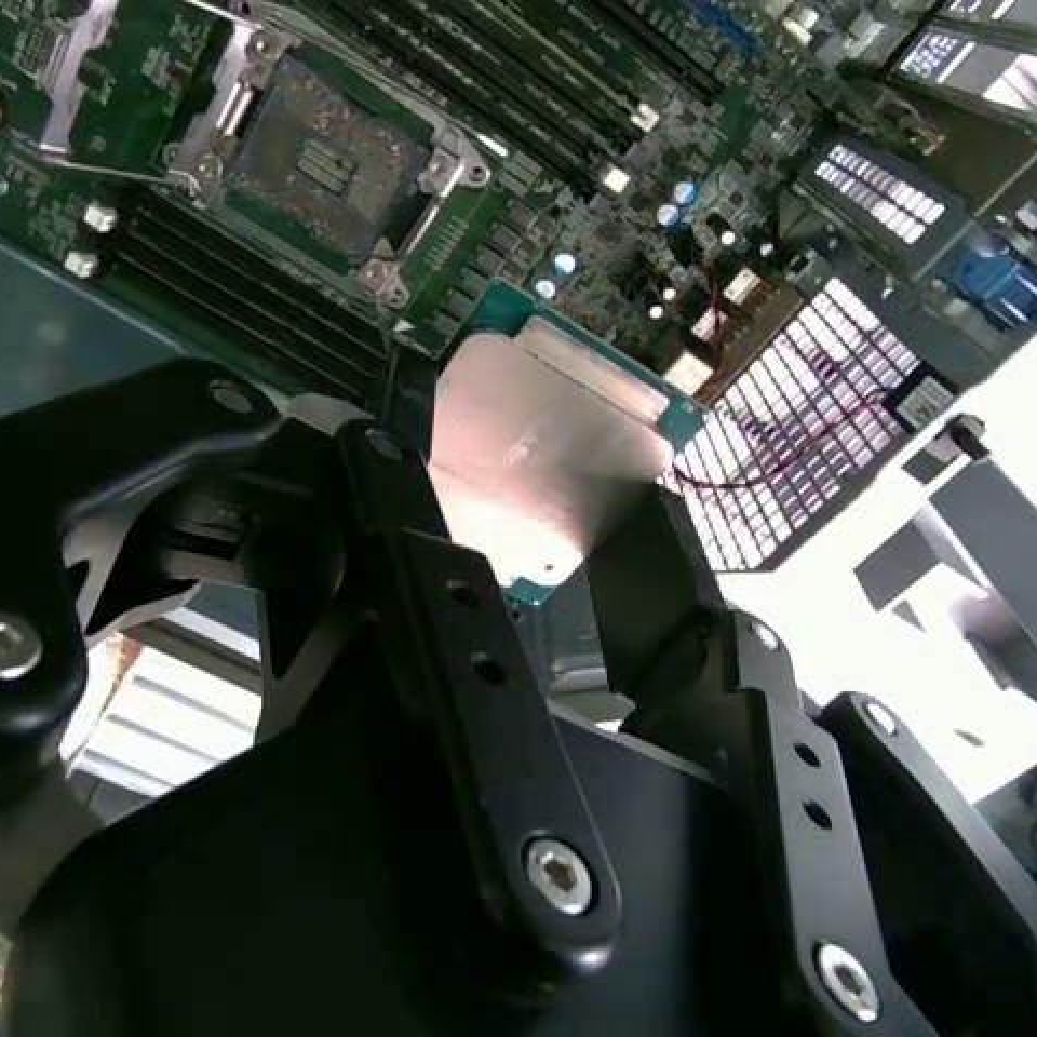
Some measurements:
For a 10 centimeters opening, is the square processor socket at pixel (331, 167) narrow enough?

Yep

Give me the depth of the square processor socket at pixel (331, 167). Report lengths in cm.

30.9

